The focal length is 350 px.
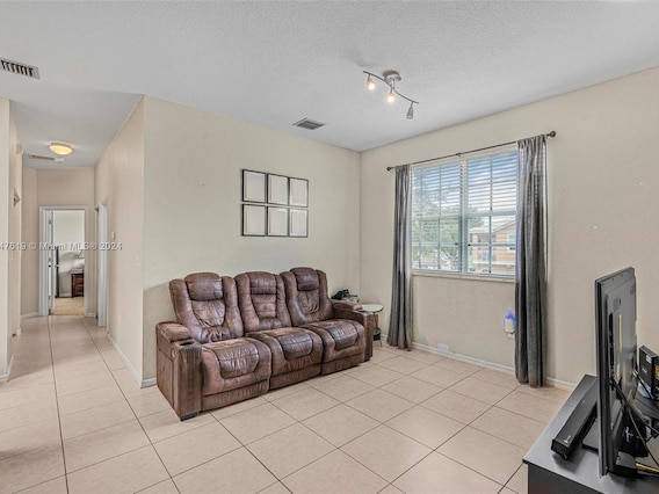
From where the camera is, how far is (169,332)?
317 cm

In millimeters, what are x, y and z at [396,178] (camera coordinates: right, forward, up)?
(924, 4827, 949)

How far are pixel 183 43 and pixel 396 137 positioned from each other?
2.88 m

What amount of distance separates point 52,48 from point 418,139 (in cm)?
374

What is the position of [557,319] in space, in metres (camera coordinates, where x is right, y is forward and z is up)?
(2.22, 3.34, -0.70)

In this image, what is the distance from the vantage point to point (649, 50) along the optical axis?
2.54m

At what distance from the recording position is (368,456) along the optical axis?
2.32m

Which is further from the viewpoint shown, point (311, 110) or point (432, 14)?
point (311, 110)

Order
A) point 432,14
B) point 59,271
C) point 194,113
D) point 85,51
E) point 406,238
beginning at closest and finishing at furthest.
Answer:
point 432,14, point 85,51, point 194,113, point 406,238, point 59,271

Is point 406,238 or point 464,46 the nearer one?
point 464,46

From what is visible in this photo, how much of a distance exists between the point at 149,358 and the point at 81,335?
9.21 ft

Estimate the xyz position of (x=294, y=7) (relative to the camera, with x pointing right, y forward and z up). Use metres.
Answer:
(-0.21, 2.18, 1.47)

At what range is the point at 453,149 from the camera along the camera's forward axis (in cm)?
422

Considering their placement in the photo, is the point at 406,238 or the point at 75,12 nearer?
the point at 75,12

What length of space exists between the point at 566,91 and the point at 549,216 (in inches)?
46.4

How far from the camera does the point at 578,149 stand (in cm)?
321

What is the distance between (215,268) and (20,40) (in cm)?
241

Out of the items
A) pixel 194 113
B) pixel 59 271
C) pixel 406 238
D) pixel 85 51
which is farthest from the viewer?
pixel 59 271

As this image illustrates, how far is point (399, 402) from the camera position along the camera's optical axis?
3091 millimetres

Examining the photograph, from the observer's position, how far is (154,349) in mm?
3579

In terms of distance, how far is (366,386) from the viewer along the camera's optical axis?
11.3 ft

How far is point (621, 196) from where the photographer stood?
9.70ft

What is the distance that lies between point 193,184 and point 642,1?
388 centimetres
